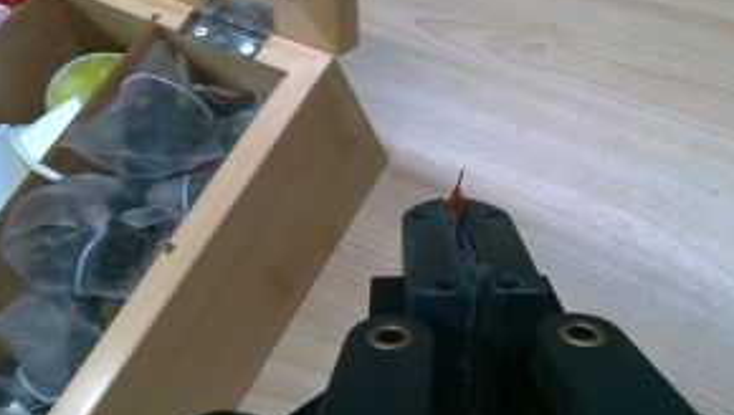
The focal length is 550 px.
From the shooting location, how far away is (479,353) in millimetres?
81

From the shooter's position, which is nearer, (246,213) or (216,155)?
(246,213)

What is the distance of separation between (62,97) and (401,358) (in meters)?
0.225

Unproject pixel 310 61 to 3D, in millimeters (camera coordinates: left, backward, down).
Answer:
(19, -186, -49)

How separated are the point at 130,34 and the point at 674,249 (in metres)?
0.233

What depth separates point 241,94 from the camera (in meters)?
0.216

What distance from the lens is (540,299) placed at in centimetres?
7.9

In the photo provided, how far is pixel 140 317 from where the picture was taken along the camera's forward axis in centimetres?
16.4

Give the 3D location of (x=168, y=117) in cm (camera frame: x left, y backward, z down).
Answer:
(7.1, -20.2, -3.2)

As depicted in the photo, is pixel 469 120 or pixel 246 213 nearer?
pixel 246 213

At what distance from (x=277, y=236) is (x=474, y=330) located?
0.417 ft

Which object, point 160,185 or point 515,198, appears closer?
point 160,185

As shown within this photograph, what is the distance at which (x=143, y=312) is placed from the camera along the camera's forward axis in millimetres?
164

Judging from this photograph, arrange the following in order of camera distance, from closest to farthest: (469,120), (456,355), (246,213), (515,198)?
(456,355) → (246,213) → (515,198) → (469,120)

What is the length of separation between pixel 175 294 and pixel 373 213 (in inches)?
3.78

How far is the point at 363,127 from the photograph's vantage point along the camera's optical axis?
0.715 feet

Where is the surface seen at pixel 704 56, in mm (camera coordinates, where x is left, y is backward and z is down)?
(-144, -223, -64)

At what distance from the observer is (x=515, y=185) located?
225 mm

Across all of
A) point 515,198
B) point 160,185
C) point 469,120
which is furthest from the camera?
point 469,120

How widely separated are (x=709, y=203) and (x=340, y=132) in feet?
0.466

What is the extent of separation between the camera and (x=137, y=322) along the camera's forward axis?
0.536 feet

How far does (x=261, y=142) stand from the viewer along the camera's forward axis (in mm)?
178

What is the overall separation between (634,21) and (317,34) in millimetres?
150
